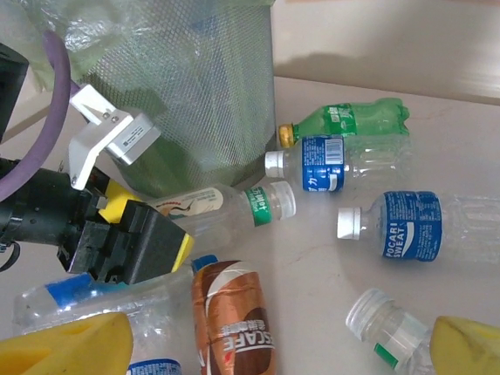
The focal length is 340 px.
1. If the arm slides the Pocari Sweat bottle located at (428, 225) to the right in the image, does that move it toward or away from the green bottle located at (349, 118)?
away from
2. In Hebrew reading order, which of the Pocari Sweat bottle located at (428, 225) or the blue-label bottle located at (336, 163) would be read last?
the blue-label bottle
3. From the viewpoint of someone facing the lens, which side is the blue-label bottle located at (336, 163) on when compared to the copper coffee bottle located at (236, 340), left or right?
left
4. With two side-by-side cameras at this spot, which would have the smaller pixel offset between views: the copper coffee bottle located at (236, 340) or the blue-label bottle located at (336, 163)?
the blue-label bottle
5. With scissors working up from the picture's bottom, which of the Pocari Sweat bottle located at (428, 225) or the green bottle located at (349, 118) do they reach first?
the Pocari Sweat bottle
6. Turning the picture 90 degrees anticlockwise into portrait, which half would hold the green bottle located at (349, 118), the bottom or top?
top
